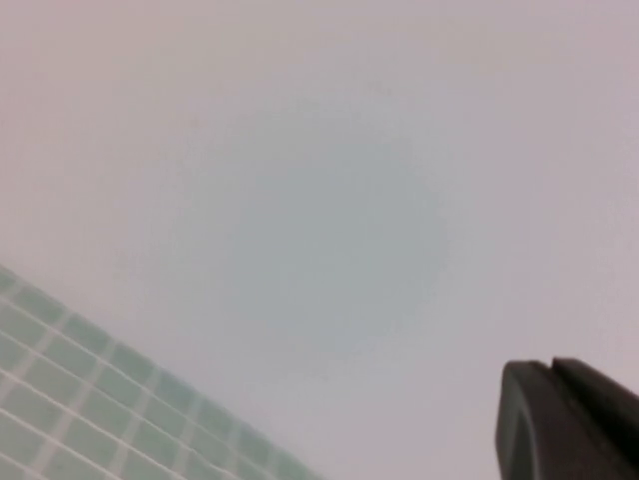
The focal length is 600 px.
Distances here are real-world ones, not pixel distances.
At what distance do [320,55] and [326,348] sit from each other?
274 millimetres

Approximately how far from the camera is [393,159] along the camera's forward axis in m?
0.505

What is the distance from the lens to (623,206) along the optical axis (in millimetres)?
525

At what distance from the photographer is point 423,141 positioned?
0.498 meters

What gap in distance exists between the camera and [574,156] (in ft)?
1.660

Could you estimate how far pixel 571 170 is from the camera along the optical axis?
511 mm

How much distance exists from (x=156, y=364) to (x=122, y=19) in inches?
11.81

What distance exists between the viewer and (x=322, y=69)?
18.78 inches

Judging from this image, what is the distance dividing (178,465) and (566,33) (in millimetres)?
441

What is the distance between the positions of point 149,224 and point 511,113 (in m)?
0.321

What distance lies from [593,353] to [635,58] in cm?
27.4

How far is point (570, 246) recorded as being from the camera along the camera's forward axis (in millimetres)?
539

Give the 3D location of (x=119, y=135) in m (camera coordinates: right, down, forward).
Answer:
(-0.163, -0.094, 0.504)

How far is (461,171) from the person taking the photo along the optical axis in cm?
50.9

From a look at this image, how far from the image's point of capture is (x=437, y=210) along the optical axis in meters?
0.524

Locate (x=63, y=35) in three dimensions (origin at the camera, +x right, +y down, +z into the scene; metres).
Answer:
(-0.192, -0.162, 0.464)

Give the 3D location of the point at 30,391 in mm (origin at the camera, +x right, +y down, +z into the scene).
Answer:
(-182, 91, 387)

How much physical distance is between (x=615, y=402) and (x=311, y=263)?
46.6cm
